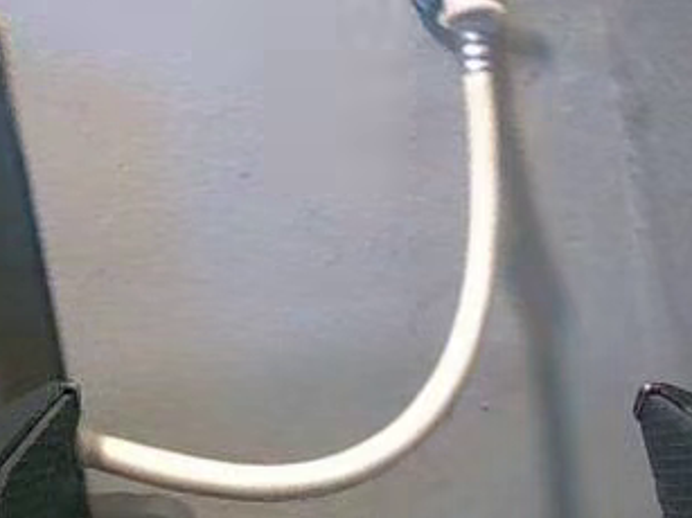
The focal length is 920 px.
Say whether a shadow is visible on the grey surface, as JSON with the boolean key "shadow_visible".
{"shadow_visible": true}

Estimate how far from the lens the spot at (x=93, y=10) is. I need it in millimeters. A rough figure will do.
589 millimeters

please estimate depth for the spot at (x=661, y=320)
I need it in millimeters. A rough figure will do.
608 millimeters

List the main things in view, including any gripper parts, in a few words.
White hose, metallic fitting, dark gripper fingers, grey surface

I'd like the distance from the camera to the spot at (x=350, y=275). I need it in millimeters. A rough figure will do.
623 millimeters

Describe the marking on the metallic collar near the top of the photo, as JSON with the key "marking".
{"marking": "ringed ridges"}

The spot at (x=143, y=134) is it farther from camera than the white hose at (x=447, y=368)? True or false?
true

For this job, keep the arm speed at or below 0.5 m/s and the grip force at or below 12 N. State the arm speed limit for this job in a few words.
0.5 m/s

